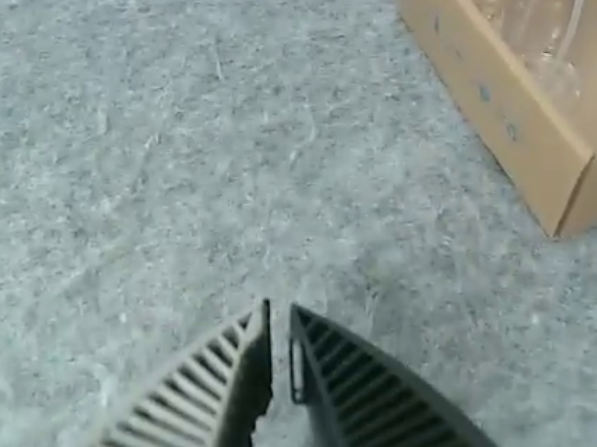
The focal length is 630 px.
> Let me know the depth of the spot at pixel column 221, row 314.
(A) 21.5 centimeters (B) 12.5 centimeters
(A)
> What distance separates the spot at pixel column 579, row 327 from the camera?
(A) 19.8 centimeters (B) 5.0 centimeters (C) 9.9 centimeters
(A)
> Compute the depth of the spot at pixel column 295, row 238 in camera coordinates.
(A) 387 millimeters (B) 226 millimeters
(B)
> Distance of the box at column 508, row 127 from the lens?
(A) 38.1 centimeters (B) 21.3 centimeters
(B)
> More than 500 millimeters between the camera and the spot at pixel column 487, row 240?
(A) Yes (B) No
(B)
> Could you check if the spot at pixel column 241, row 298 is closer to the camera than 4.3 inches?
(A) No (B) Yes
(A)
